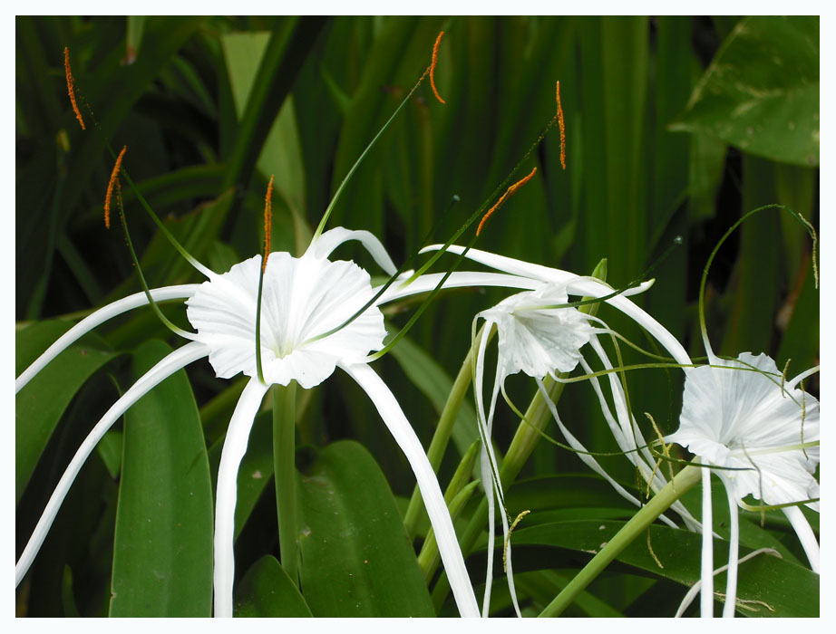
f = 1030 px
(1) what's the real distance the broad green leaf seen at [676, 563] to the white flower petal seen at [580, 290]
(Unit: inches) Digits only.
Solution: 4.7
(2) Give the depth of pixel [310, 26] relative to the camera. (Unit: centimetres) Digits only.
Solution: 58.0
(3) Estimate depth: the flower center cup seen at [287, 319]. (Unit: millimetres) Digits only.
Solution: 369
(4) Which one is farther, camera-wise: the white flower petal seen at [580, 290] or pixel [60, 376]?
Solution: pixel [60, 376]
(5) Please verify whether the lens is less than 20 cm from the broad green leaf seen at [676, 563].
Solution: No.
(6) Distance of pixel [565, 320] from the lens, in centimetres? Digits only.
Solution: 34.9
